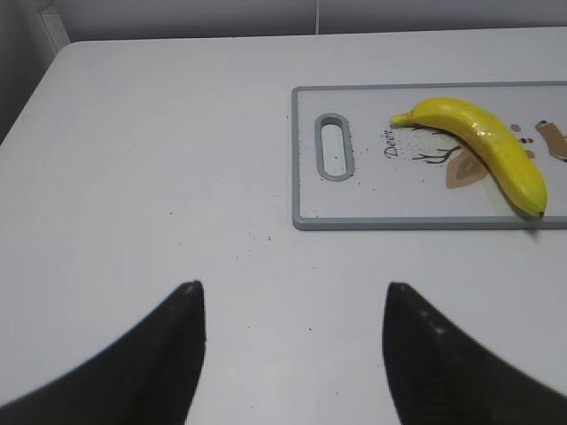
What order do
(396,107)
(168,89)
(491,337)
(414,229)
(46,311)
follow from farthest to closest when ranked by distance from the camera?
(168,89)
(396,107)
(414,229)
(46,311)
(491,337)

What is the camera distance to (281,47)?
632 mm

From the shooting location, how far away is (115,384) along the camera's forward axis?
7.1cm

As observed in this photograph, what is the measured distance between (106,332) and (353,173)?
27.5cm

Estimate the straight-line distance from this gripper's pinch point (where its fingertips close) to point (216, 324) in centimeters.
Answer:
25.6

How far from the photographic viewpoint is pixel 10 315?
1.215 feet

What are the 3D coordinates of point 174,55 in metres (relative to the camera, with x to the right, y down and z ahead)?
(-0.159, -0.207, 0.627)

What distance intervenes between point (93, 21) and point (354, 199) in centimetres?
51.7

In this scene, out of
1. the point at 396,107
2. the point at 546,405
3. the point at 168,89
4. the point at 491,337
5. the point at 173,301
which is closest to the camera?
the point at 546,405

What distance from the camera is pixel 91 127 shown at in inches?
20.74

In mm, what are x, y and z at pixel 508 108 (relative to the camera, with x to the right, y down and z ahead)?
(263, -108, 520)

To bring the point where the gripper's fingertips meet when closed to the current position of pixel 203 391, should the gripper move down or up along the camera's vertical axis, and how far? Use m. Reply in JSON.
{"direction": "down", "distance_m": 0.111}

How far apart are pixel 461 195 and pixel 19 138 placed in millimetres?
501

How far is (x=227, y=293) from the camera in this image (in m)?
0.38

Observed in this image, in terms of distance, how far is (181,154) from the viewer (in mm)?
492

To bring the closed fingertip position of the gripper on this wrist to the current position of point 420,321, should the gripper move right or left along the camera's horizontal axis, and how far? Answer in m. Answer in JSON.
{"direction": "right", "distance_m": 0.027}

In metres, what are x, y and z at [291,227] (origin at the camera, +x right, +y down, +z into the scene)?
(0.006, 0.027, 0.422)

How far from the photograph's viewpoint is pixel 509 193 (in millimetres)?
416

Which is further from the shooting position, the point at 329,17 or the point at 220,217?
the point at 329,17

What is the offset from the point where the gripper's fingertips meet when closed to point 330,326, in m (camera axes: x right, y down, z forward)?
(0.034, 0.071, 0.235)

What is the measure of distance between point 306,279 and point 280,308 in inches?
1.42

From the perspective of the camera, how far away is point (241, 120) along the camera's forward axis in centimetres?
52.8

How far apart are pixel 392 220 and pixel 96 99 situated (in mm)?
405

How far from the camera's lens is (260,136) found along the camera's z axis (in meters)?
0.51

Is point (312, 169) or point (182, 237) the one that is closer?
point (182, 237)

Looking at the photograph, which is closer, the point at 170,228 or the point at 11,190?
the point at 170,228

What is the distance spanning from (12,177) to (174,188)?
0.18 meters
